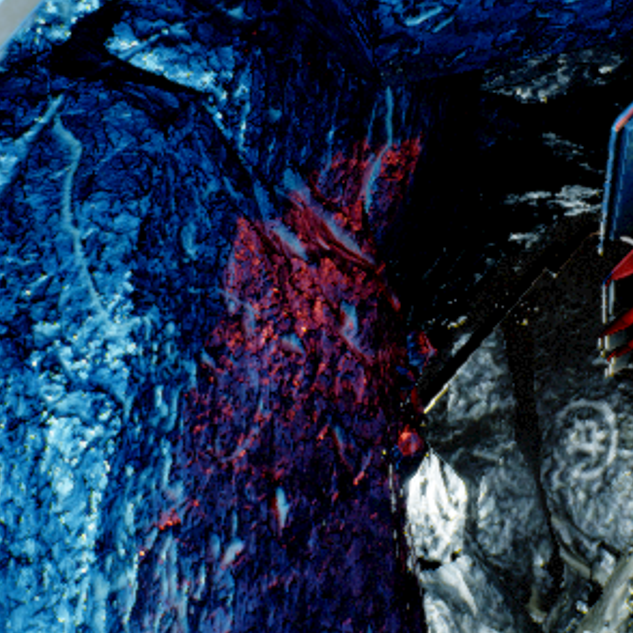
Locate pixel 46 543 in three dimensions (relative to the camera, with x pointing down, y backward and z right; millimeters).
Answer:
(529, -1945, -644)

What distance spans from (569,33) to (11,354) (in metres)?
1.98

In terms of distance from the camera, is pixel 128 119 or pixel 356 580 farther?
pixel 356 580

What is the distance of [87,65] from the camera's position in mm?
2360

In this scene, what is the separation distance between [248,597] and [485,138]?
3706mm

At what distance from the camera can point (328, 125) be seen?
287 cm

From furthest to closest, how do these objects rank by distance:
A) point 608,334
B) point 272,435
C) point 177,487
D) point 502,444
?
point 502,444 → point 608,334 → point 272,435 → point 177,487

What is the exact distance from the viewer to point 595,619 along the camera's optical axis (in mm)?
13832

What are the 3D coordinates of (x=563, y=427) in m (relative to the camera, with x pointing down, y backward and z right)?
(2.64, -17.23, 6.20)

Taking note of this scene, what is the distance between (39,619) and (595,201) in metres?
6.06

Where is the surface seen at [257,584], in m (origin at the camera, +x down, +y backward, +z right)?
(0.79, -2.36, -0.16)

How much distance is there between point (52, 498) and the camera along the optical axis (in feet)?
6.43

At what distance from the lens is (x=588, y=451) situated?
54.4 ft

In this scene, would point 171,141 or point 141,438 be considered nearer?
point 141,438

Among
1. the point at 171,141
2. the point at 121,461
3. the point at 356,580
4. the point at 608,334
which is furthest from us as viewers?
the point at 608,334

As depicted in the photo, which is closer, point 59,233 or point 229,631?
point 59,233

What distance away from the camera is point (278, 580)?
2443mm

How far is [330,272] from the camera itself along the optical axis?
285 centimetres

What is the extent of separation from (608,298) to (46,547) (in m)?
5.71

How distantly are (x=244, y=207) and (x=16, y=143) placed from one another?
0.75 m

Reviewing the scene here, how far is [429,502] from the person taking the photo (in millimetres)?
12005

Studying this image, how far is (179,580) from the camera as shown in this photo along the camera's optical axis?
2133 mm

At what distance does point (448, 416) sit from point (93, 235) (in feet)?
54.7
